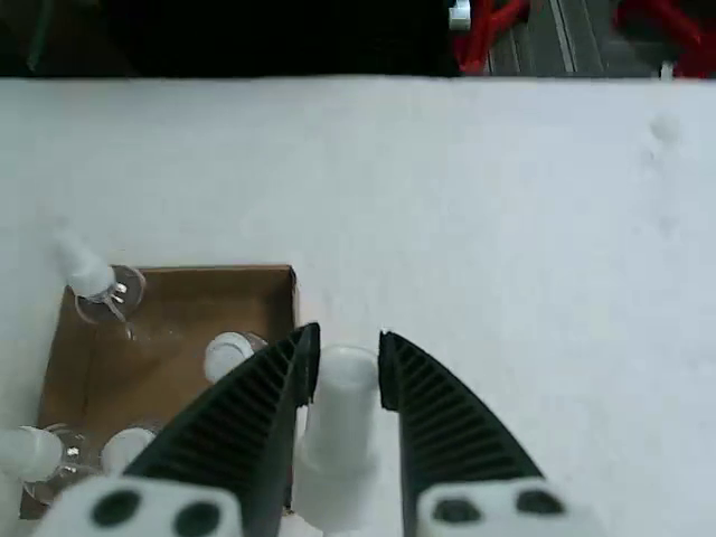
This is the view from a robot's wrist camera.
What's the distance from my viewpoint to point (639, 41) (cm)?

About 125.7 cm

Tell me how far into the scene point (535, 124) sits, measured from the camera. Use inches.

About 17.3 in

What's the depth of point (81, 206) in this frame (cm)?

About 41.9 cm

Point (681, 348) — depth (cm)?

About 36.3 cm

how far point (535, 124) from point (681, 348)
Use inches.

About 8.4 in

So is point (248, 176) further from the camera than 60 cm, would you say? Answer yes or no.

No

